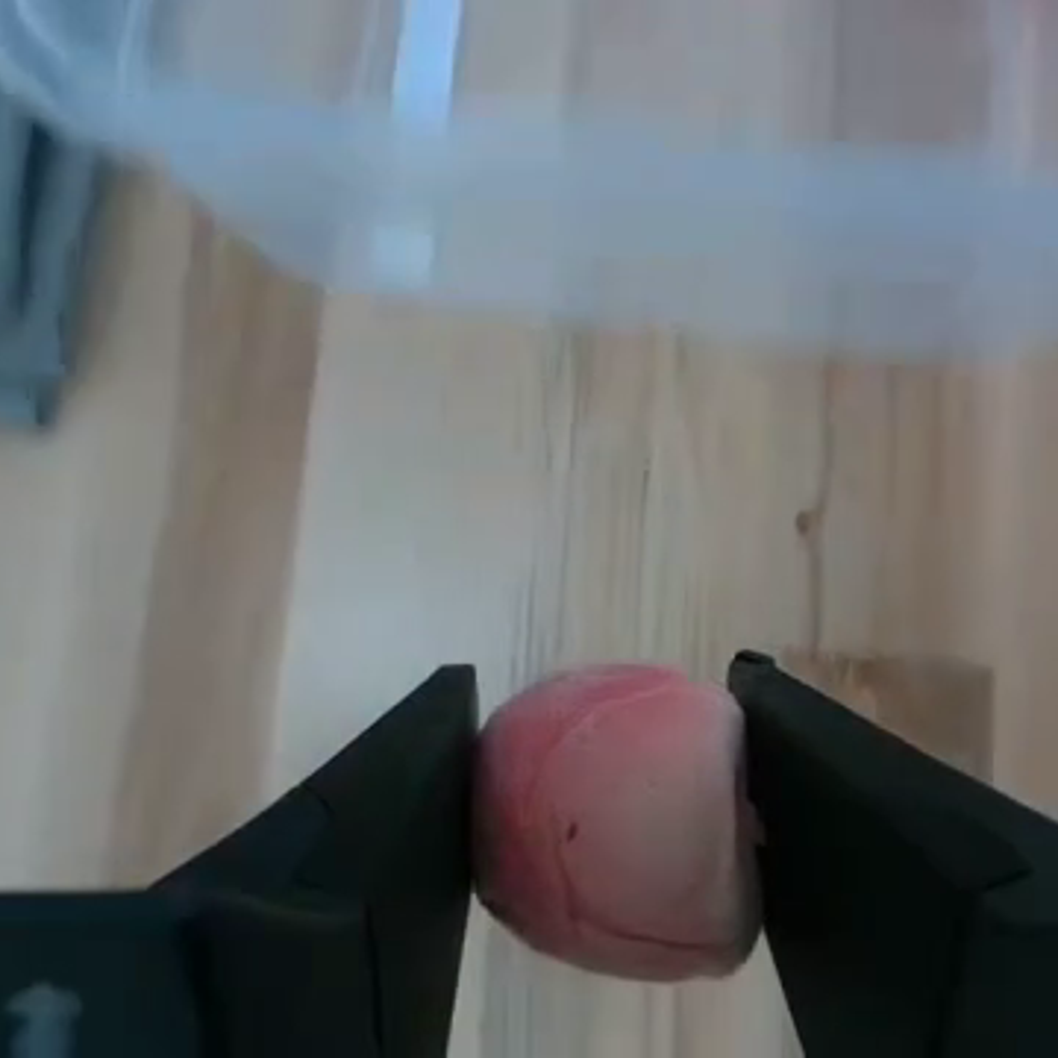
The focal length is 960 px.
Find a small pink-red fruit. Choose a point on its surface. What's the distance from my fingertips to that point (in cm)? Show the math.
Where the fingertips would meet: pixel (596, 707), depth ≈ 11.0 cm
Small pink-red fruit: pixel (615, 815), depth ≈ 8.5 cm
Ahead = object depth - fingertip depth = 8.5 - 11.0 = -2.5 cm
Right of the fingertips ≈ -0.1 cm
Down from the fingertips ≈ 0.5 cm
Distance = √(ahead² + right² + down²) = √((-2.5)² + (-0.1)² + 0.5²) = 2.6 cm
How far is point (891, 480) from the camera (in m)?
0.18
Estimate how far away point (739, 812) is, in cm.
8.8
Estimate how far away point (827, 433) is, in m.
0.18
